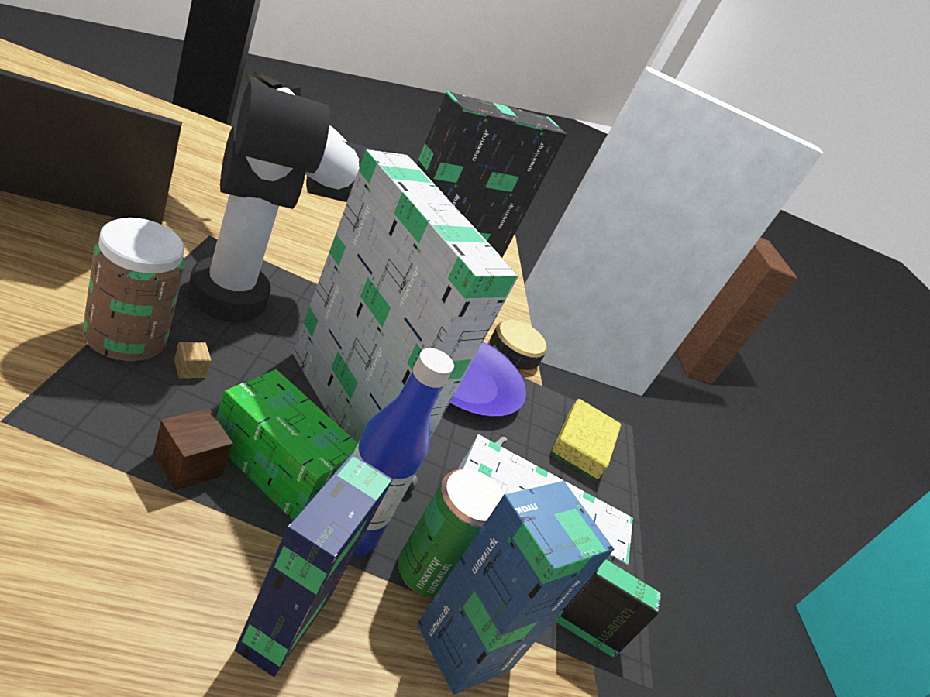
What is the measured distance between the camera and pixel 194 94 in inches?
70.03

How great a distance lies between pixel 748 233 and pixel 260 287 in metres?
1.718

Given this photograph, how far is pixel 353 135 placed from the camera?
3318 millimetres

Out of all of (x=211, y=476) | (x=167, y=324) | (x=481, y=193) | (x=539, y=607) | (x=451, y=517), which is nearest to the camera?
(x=539, y=607)

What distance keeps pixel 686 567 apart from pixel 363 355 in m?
1.506

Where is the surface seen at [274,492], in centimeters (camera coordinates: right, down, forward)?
(-18.6, 14.0, 70.1)

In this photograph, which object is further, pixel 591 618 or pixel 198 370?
pixel 198 370

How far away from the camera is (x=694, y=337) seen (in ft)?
9.388

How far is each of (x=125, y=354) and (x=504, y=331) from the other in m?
0.523

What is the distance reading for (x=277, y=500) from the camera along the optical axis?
70.3cm

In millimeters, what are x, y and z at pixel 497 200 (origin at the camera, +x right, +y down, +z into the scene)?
(49, -221, 1075)

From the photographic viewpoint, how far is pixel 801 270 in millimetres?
4618

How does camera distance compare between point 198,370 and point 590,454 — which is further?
point 590,454

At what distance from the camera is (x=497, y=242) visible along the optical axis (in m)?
1.135

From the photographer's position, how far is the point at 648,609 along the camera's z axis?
0.687 metres

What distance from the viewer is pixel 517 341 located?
106.2 cm

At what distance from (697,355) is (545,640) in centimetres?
225.7

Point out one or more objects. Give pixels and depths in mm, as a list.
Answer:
- cube [192,360]: 772 mm
- sponge [586,441]: 943 mm
